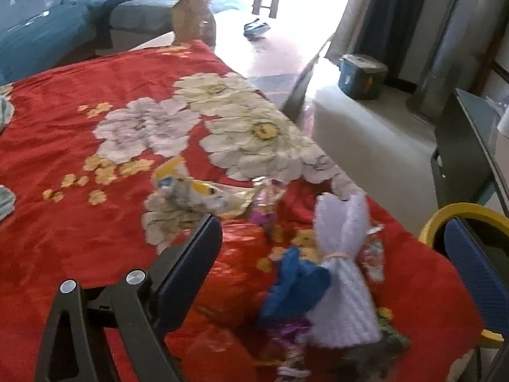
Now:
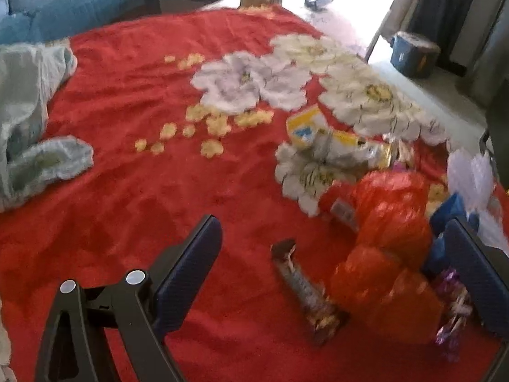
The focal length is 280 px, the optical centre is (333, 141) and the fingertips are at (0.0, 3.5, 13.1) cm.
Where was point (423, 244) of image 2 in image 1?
[237, 301]
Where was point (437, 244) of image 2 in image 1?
[269, 299]
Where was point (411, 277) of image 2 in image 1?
[216, 336]
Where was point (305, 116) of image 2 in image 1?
[169, 165]
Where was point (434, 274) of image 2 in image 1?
[262, 331]
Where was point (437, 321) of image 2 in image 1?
[250, 381]
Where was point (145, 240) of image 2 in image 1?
[43, 275]
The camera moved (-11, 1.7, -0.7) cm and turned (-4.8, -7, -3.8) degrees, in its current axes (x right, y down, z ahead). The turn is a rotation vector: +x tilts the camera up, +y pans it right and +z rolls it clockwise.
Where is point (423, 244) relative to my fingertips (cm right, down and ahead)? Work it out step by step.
Same point in image 1: (237, 301)
Lens distortion: too large to triangulate
Estimated depth ≈ 17.1 cm
Right of the camera ≈ 6.0 cm
Down from the camera ≈ 6.8 cm
Offset = (right, down, depth) - fingertips = (6.0, 6.8, 17.1) - (0.0, 3.5, 13.1) = (6.0, 3.3, 4.0) cm
If I closed now, would that point be between the fingertips? no
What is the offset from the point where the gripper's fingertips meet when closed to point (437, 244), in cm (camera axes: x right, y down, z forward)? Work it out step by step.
Same point in image 1: (269, 299)
Lens distortion: too large to triangulate
Estimated depth ≈ 19.2 cm
Right of the camera ≈ 7.9 cm
Down from the camera ≈ 7.8 cm
Offset = (right, down, depth) - fingertips = (7.9, 7.8, 19.2) - (0.0, 3.5, 13.1) = (7.9, 4.3, 6.1) cm
If I closed now, would that point be between the fingertips? no
